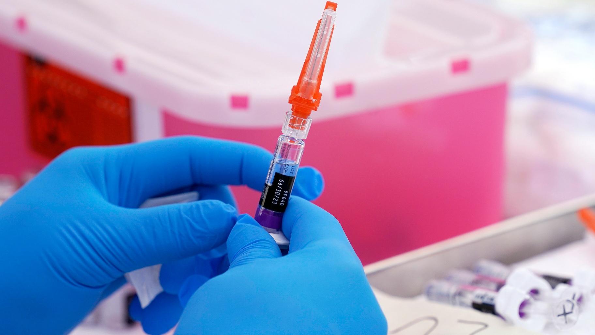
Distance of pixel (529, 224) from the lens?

0.55 metres

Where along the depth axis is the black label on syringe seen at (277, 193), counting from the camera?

0.37 metres

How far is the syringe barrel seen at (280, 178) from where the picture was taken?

0.37 metres

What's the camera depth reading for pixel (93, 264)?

0.39 metres

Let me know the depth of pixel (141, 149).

0.42 metres

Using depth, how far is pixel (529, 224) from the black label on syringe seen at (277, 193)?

0.24 metres

